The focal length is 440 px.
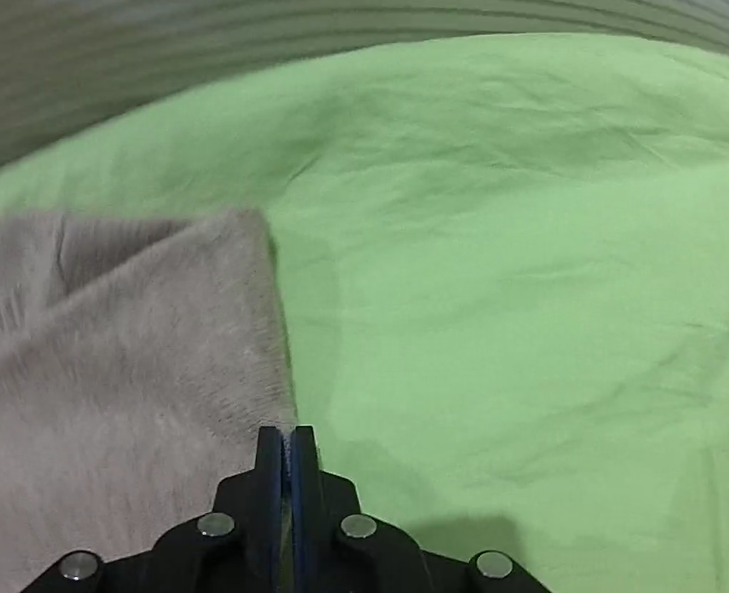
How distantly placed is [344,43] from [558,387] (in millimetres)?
175

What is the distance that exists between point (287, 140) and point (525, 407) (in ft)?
0.449

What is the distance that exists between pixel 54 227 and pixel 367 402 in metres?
0.142

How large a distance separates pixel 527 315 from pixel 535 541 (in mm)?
75

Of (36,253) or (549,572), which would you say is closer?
(549,572)

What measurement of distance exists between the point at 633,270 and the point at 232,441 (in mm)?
162

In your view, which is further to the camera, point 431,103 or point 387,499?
point 431,103

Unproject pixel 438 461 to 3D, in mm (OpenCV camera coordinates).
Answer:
(24, 50, 129)

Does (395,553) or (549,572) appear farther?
(549,572)

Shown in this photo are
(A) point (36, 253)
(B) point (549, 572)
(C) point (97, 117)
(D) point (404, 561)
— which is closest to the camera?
(D) point (404, 561)

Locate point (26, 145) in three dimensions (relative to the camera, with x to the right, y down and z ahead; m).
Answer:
(-0.171, -0.085, 0.172)

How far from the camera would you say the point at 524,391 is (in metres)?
0.137

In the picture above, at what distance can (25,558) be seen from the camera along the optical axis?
0.344 ft

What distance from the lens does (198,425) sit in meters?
0.127

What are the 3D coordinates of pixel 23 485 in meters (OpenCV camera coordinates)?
(-0.124, 0.070, 0.117)

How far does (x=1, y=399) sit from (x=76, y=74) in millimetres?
152

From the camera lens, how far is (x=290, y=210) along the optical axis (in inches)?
6.72

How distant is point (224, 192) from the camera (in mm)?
173

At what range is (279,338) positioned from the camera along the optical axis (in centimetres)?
14.1

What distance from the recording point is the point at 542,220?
16.4 cm

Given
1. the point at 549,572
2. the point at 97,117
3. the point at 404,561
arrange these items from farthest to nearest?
the point at 97,117
the point at 549,572
the point at 404,561

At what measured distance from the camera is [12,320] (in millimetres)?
140

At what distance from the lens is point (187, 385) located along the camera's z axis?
0.131 metres
